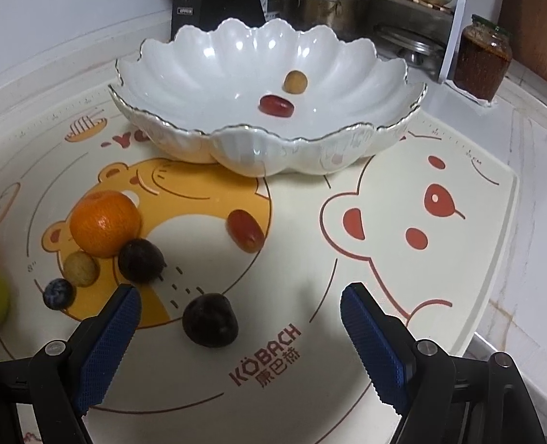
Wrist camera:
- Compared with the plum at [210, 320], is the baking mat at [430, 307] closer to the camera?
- No
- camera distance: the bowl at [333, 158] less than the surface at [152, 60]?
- Yes
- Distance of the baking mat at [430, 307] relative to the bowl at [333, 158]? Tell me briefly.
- The bowl at [333, 158] and the baking mat at [430, 307] are 11.6 cm apart.
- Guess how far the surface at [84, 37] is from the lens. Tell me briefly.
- Relative to the camera, the surface at [84, 37] sits at a depth of 34.9 cm.
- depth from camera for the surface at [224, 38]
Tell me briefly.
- Measured from the camera, the surface at [224, 38] is 32.1 cm away.
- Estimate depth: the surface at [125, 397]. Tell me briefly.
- The surface at [125, 397] appears at a camera distance of 12.2 cm.
